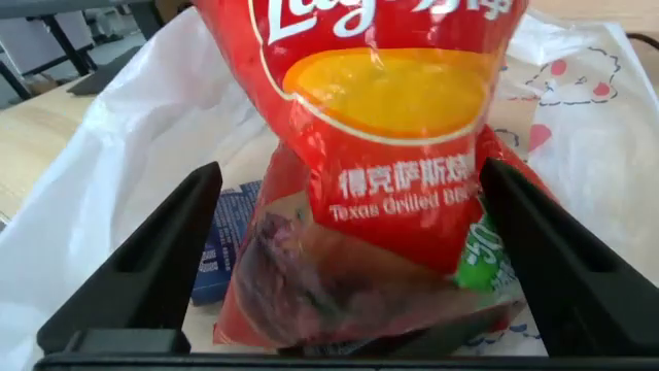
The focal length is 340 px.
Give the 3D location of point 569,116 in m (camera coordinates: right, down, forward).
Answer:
(0.141, -0.039, 0.192)

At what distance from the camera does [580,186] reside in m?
0.164

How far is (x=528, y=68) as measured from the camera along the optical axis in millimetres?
248

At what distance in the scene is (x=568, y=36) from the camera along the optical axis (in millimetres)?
226

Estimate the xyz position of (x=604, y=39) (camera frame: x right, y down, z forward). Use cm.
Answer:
(17.2, -9.0, 20.6)

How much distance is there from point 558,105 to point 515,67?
6.9 cm

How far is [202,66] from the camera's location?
182 millimetres

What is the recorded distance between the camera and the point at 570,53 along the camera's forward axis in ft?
0.722

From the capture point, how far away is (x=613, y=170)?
16.1cm

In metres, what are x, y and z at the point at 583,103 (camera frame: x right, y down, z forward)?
(0.148, -0.047, 0.191)

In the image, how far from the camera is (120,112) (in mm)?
150

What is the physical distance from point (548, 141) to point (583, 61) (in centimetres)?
6.4

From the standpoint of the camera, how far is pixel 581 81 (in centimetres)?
20.2

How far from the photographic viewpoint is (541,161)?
18.8 cm

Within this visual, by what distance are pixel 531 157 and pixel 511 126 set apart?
51 millimetres
